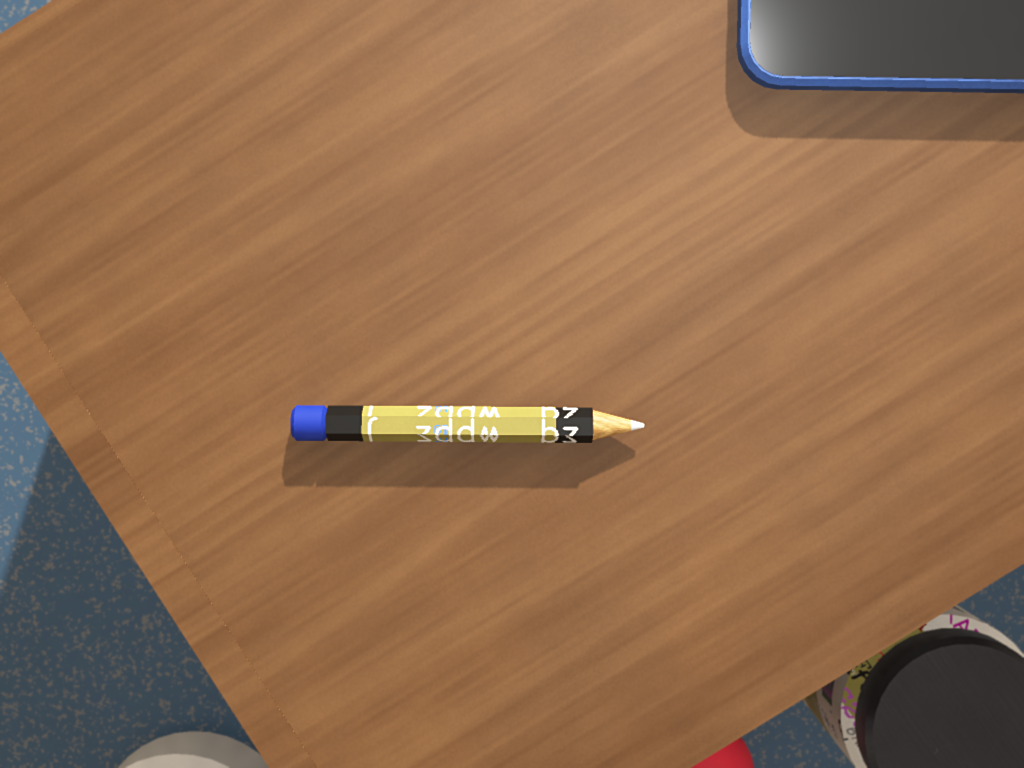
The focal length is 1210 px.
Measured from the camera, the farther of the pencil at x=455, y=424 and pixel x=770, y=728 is pixel x=770, y=728.
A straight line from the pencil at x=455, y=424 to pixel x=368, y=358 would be 0.029 m long.
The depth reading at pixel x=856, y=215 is 0.304 m.
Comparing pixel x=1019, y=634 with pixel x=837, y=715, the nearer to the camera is pixel x=837, y=715.
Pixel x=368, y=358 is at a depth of 0.306 m.
